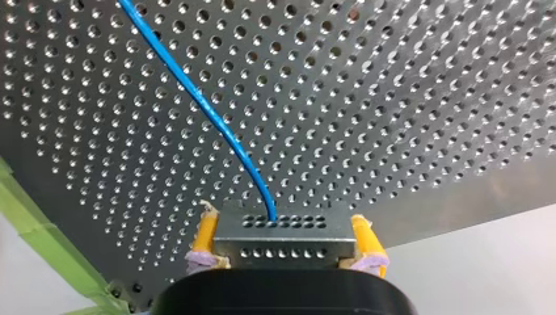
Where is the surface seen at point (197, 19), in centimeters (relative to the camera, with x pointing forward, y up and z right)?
(28.8, 10.9, -6.0)

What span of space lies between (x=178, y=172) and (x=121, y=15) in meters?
0.14

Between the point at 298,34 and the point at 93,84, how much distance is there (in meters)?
0.17

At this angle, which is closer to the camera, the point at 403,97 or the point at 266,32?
the point at 266,32

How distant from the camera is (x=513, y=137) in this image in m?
0.34

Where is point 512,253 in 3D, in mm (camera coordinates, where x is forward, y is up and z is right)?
(419, -90, 246)

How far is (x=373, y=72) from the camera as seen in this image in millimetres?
309

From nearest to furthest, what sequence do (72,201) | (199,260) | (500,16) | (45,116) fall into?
(199,260) → (500,16) → (45,116) → (72,201)

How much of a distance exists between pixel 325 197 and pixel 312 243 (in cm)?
27.2

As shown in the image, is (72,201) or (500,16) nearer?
(500,16)

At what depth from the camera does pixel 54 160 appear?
1.175 ft

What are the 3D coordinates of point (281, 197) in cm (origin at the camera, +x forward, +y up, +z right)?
(37.9, -2.8, 0.2)

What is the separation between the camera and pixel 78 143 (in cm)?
34.7

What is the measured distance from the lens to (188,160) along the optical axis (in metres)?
0.36

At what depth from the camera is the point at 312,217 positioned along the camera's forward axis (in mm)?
122

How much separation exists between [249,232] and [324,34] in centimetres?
21.8

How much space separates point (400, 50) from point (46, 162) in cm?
31.9

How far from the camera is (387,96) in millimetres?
324

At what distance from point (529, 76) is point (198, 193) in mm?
297

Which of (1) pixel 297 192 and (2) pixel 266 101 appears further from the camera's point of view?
(1) pixel 297 192

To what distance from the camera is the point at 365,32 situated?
0.958ft

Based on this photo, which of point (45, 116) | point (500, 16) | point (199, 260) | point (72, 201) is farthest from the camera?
point (72, 201)

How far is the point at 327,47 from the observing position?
0.979ft
